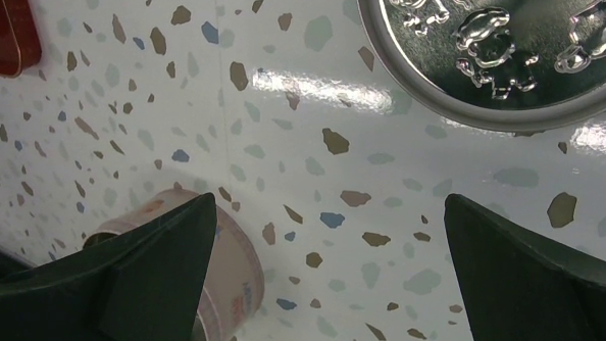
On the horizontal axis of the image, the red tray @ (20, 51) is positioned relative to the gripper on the left.
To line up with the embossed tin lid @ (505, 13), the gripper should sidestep right.
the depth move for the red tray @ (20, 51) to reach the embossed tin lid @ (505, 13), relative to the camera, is closer
